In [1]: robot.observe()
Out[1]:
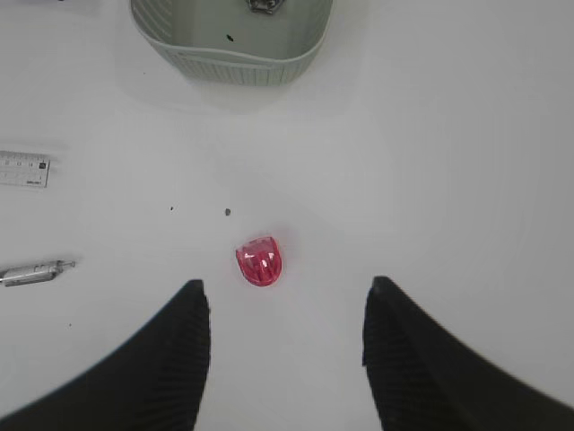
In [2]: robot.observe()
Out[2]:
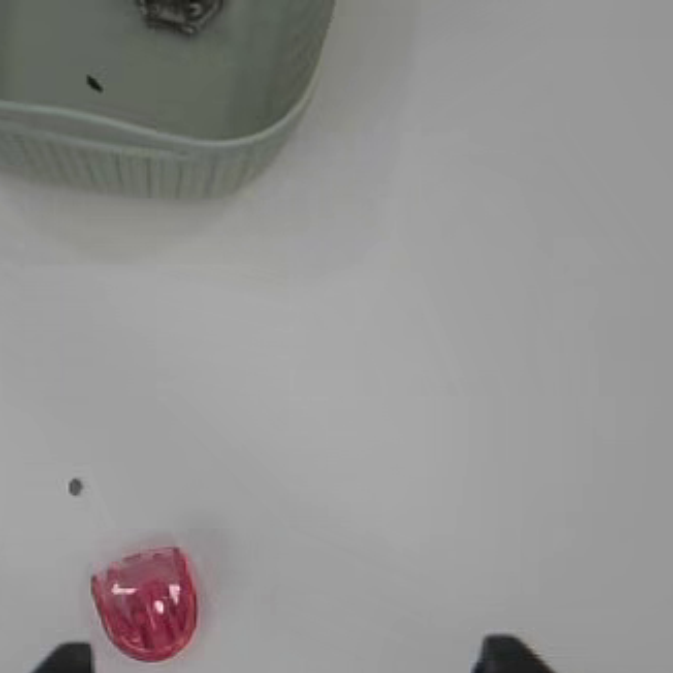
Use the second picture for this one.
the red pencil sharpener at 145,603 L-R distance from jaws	left 47 mm
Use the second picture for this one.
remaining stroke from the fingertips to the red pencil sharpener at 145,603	224 mm
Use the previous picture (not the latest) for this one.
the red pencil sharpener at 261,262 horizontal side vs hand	left
